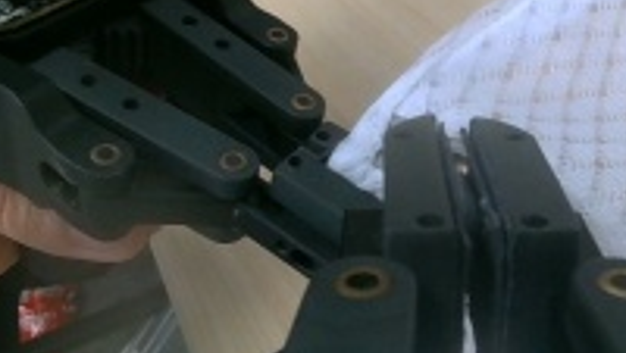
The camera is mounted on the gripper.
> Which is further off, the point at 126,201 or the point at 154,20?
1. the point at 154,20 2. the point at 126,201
1. the point at 154,20
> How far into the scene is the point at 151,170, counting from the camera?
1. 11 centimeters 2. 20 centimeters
1. 11 centimeters
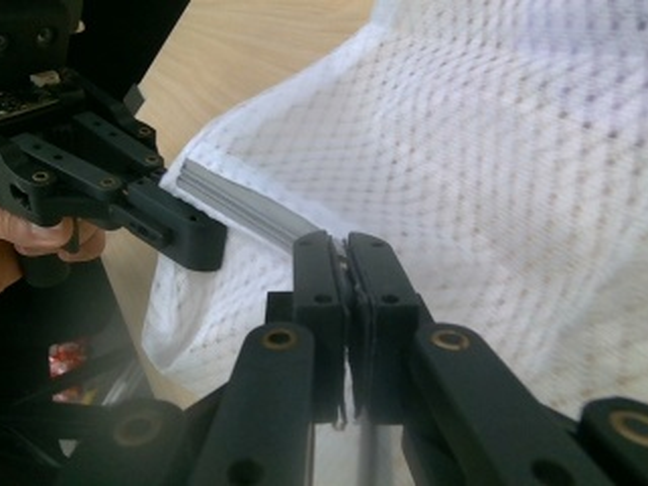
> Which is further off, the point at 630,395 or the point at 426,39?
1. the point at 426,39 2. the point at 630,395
1. the point at 426,39
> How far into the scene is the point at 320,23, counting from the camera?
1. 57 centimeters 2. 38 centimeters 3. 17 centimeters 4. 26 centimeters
4. 26 centimeters
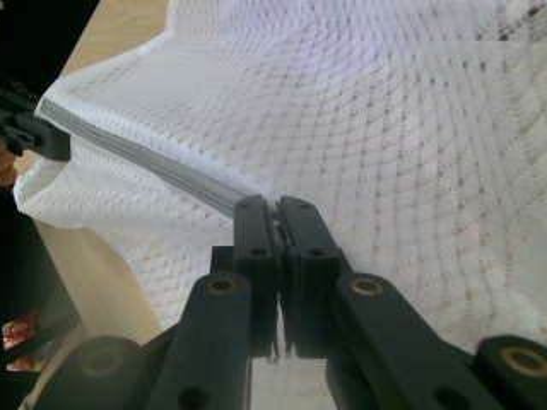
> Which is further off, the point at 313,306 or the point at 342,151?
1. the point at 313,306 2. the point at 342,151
2. the point at 342,151
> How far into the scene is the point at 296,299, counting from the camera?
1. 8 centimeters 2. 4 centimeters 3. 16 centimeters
1. 8 centimeters
